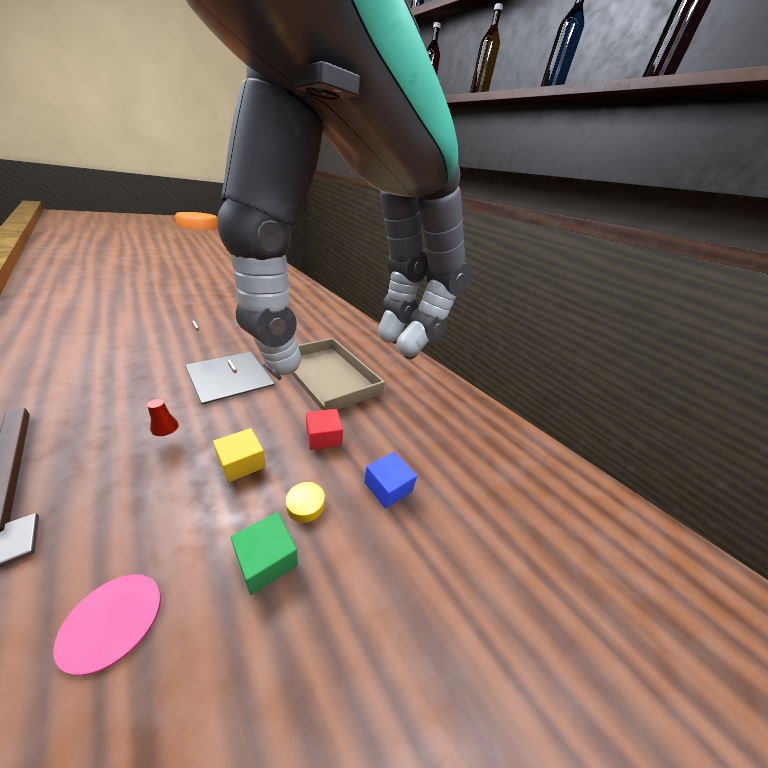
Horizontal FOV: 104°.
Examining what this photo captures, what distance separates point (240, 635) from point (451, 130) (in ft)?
1.435

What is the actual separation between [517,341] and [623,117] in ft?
3.375

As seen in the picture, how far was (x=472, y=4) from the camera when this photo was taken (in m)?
1.370

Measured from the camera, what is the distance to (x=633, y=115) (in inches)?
42.97

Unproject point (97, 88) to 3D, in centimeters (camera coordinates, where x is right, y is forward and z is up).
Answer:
(-205.8, 213.0, 212.3)

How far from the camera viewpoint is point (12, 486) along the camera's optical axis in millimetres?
381

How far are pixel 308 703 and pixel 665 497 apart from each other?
187.7cm

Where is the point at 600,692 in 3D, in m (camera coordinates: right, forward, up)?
(0.219, 0.300, -0.312)

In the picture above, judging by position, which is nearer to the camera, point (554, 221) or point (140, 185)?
point (554, 221)

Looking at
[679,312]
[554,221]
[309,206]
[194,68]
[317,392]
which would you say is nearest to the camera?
[317,392]

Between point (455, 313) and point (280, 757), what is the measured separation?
214.6cm

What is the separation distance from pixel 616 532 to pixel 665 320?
4.227ft

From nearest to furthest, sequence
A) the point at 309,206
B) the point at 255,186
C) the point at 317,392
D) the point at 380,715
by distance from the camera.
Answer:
1. the point at 255,186
2. the point at 380,715
3. the point at 317,392
4. the point at 309,206

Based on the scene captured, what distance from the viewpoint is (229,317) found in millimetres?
872

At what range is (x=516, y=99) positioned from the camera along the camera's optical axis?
4.259ft

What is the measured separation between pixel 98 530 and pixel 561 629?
0.561 meters

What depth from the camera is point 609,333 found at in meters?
1.446

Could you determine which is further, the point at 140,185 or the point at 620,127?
the point at 140,185

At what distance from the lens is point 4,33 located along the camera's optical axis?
182.4cm

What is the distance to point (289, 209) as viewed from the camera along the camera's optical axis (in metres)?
0.129

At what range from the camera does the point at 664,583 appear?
15.74 inches

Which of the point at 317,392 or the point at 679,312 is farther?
the point at 679,312

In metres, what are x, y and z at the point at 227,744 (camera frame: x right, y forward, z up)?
(-0.128, 0.243, -0.295)
